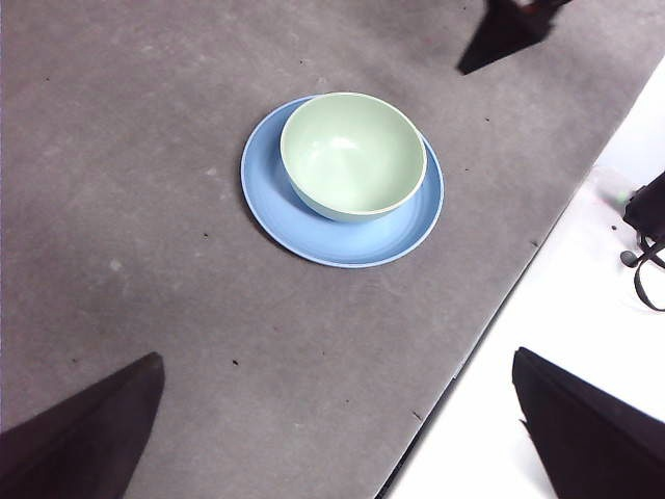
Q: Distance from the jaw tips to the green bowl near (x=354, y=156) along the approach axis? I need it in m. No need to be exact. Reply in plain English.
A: Along where the gripper points, the separation between its tips and the green bowl near (x=354, y=156) is 0.39 m.
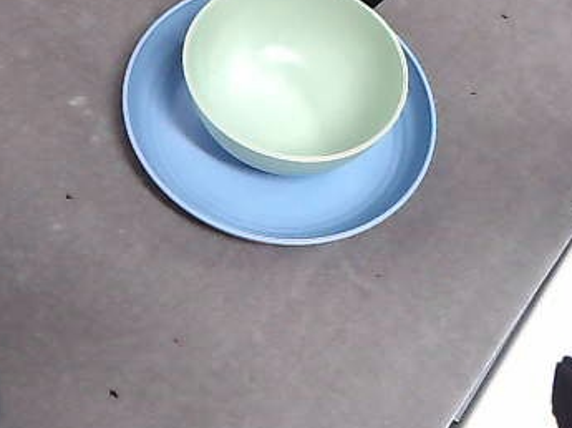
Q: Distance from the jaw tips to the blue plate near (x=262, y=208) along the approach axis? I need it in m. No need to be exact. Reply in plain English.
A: Along where the gripper points, the separation between its tips and the blue plate near (x=262, y=208) is 0.33 m.
